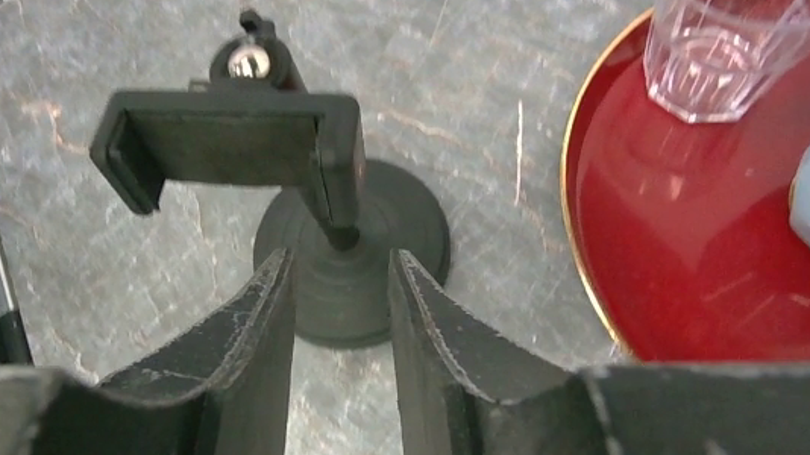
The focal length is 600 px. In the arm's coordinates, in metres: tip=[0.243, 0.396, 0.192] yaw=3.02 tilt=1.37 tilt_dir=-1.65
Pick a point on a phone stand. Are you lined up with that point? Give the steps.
Phone stand: pixel (231, 149)
Going straight down, the gripper lands at: (409, 389)
Error right in the image: about -0.032 m
Error up in the image: about 0.037 m
Image right, in the arm's axes = (cos(yaw), sin(yaw)) = (cos(3.02), sin(3.02)) = (-0.993, 0.121)
Image up, in the arm's axes = (-sin(yaw), cos(yaw)) = (-0.121, -0.993)
Move = error right * image right + error up * image up = -0.032 * (-0.993, 0.121) + 0.037 * (-0.121, -0.993) = (0.027, -0.041) m
Goal = tip + move = (0.243, 0.396) + (0.027, -0.041) = (0.270, 0.355) m
Length of the move = sqrt(0.027^2 + (-0.041)^2) = 0.049 m
Lined up (within 0.02 m)? 0.049 >= 0.02, so no
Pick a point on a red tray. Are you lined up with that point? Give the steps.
Red tray: pixel (687, 244)
Going straight down, the gripper lands at: (409, 389)
Error right in the image: about 0.148 m
Error up in the image: about 0.064 m
Image right, in the arm's axes = (cos(yaw), sin(yaw)) = (cos(3.02), sin(3.02)) = (-0.993, 0.121)
Image up, in the arm's axes = (-sin(yaw), cos(yaw)) = (-0.121, -0.993)
Move = error right * image right + error up * image up = 0.148 * (-0.993, 0.121) + 0.064 * (-0.121, -0.993) = (-0.155, -0.046) m
Goal = tip + move = (0.243, 0.396) + (-0.155, -0.046) = (0.088, 0.350) m
Length of the move = sqrt((-0.155)^2 + (-0.046)^2) = 0.162 m
Lined up (within 0.02 m)? 0.162 >= 0.02, so no
